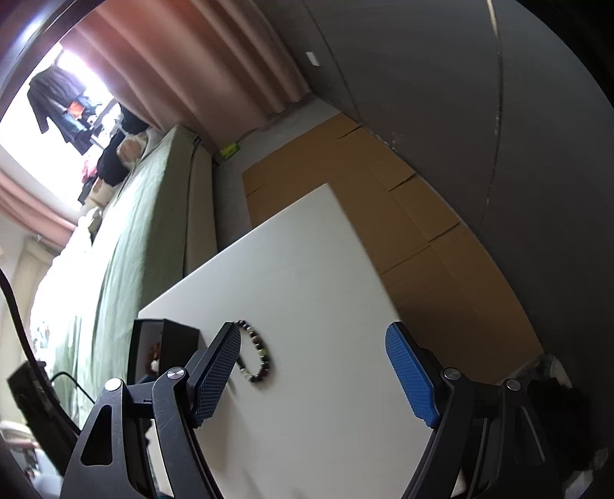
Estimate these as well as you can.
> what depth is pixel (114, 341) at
0.405 m
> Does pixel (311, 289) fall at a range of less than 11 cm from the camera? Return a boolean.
false
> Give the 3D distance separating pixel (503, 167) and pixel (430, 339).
0.441 m
